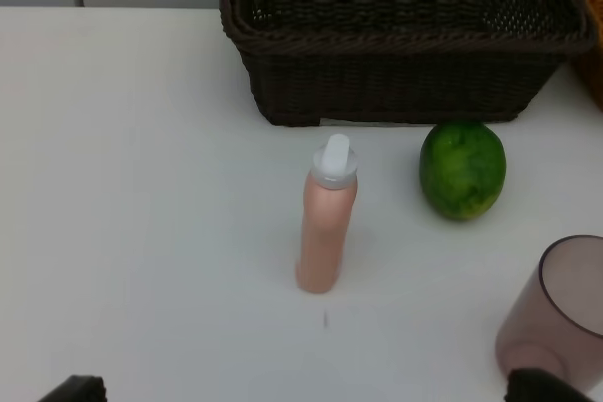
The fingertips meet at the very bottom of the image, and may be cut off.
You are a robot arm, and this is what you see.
(1) How far ahead of your fingertips is the dark basket at column 355, row 60, counting only the way the gripper faces? Use millimeters.
Solution: 385 millimetres.
(2) Suppose you drive the end effector forward by 700 millimetres. Would you still come up short of the green fruit at column 464, row 165?
Solution: No.
(3) Lateral offset direction of the green fruit at column 464, row 165 relative to the TCP: left or right?
Solution: Right.
(4) Estimate the sideways and vertical offset of the dark basket at column 355, row 60 from the gripper's line of sight. Use millimeters.
Solution: 50 millimetres right, 22 millimetres up.
(5) How far sideways must you move the gripper to be aligned with the cup at column 550, row 332? Use millimeters.
Solution: 140 millimetres right.
(6) How big is the sideways gap from the hand to the pink bottle at column 330, row 184, and which way? Use millimeters.
Solution: 22 millimetres right.
